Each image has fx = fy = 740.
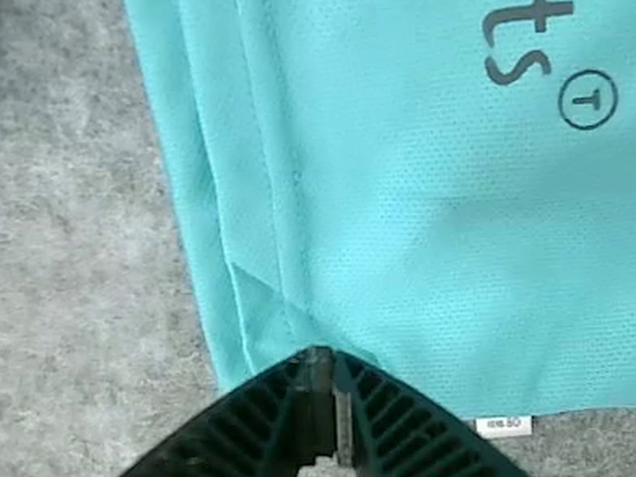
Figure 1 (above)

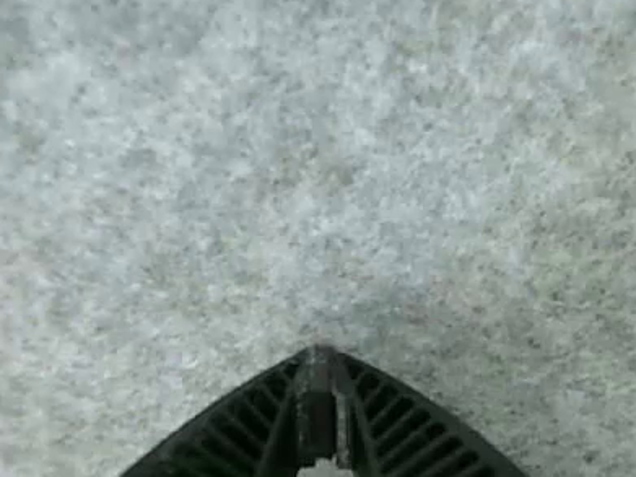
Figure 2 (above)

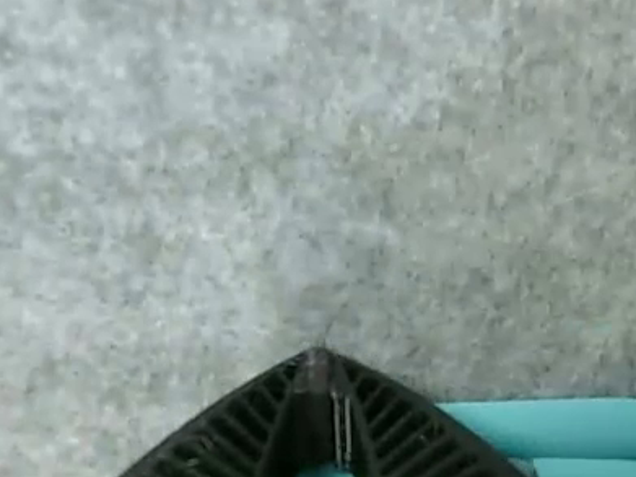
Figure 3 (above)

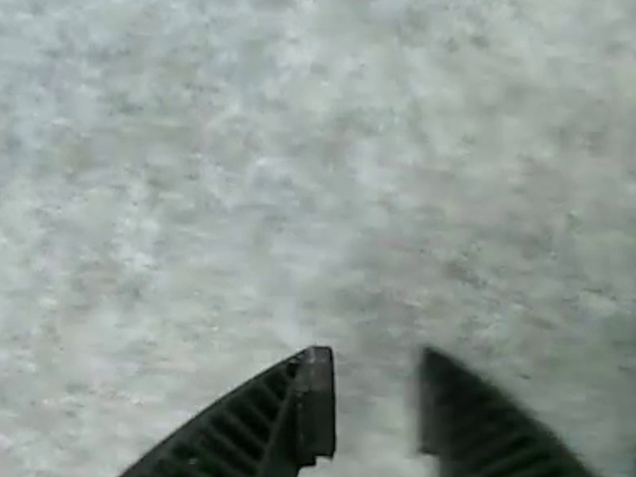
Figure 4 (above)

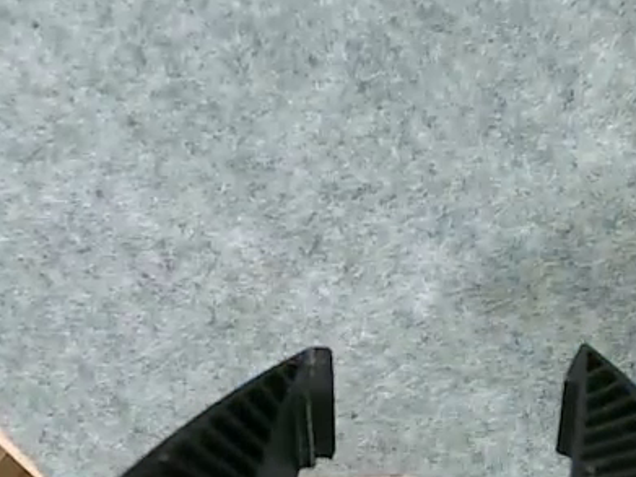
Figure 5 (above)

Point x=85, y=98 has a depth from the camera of 18.6 centimetres.
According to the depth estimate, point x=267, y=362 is 21.1 centimetres from the camera.
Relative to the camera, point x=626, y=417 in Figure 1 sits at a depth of 18.6 centimetres.
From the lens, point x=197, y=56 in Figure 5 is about 18.0 centimetres away.
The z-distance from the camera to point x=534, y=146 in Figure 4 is 13.0 centimetres.
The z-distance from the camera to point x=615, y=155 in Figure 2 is 11.0 centimetres.
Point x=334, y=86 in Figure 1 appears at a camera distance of 15.6 centimetres.
